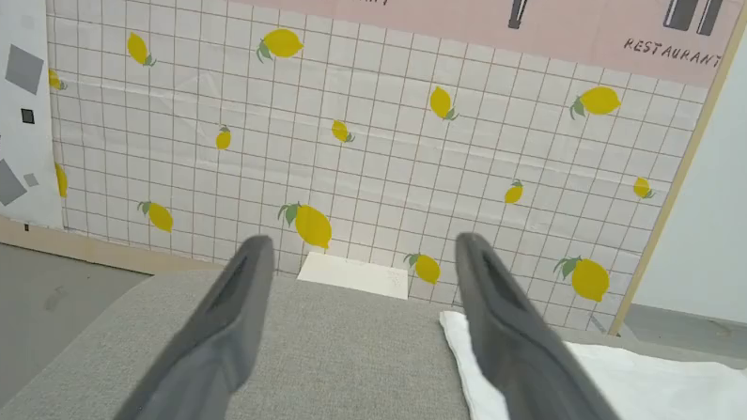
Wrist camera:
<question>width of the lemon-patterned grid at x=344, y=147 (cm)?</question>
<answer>The span of the lemon-patterned grid at x=344, y=147 from edge to edge is 47.0 centimeters.</answer>
